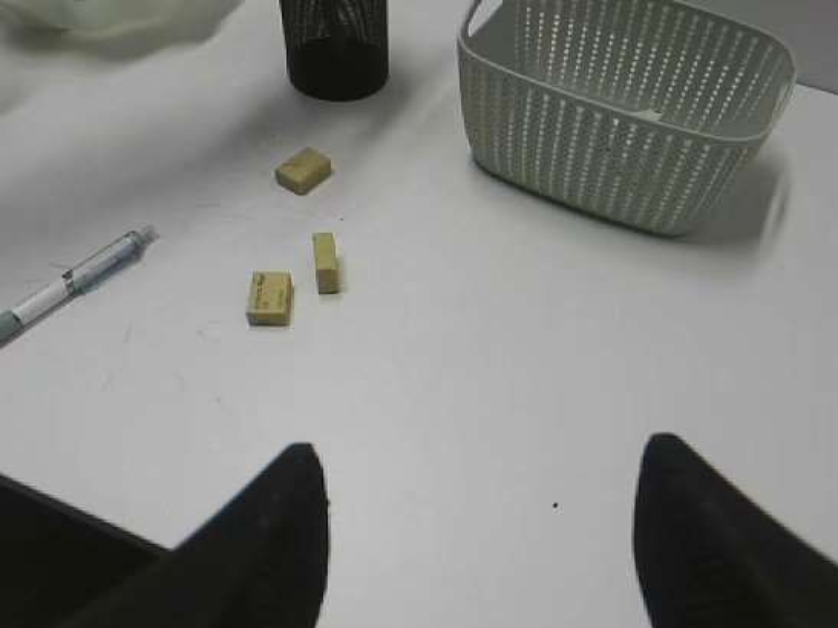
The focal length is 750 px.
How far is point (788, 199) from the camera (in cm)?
54.3
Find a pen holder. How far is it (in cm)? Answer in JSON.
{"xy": [334, 46], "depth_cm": 54.0}
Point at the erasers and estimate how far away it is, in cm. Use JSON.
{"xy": [304, 170], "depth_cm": 49.4}
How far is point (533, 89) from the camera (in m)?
0.448
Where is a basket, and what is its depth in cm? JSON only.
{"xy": [628, 92], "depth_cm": 57.9}
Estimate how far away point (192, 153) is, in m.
0.511
